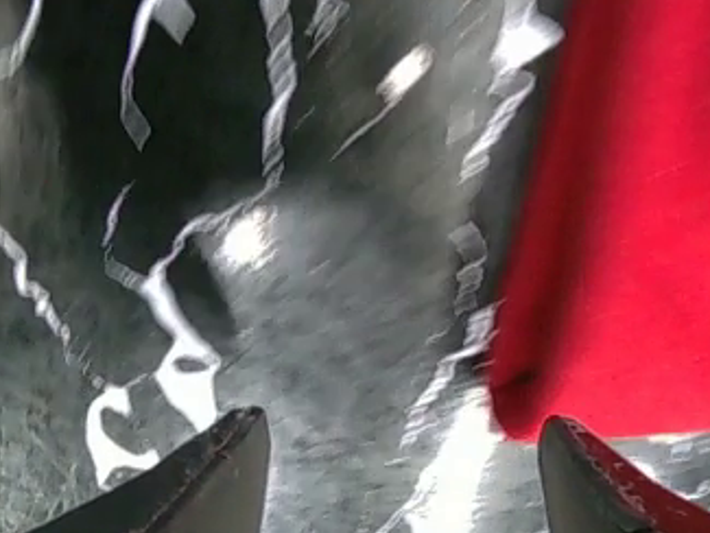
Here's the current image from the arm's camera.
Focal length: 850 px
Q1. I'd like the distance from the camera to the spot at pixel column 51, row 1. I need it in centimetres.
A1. 12.2 centimeters

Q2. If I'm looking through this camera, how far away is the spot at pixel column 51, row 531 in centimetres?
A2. 9.1 centimeters

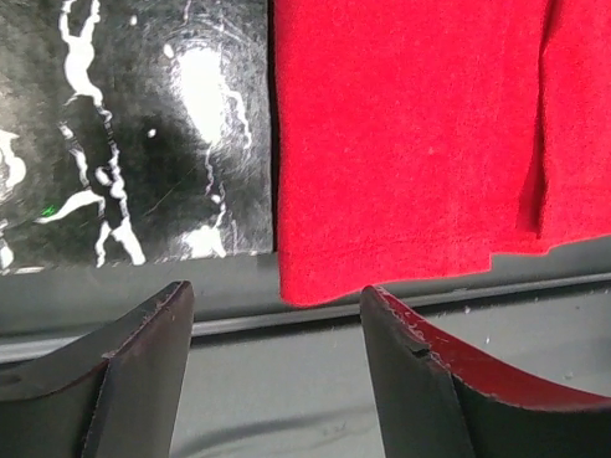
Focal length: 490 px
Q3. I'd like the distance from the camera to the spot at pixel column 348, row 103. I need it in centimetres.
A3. 20.1 centimeters

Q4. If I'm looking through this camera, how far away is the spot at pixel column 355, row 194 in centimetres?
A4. 21.2 centimeters

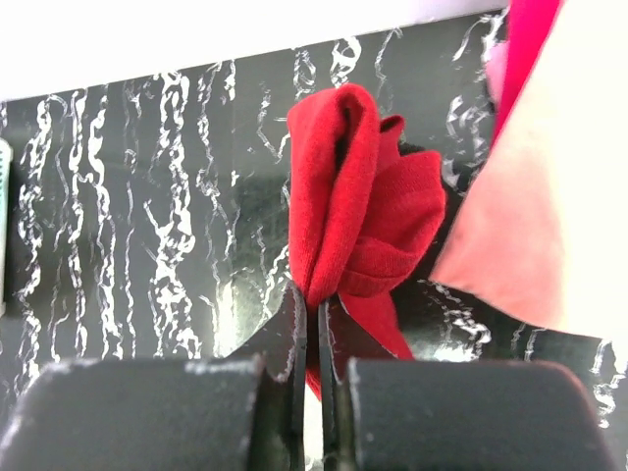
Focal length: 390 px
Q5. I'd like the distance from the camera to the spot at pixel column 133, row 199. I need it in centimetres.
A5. 48.2 centimeters

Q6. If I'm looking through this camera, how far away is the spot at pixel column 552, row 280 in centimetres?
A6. 23.9 centimeters

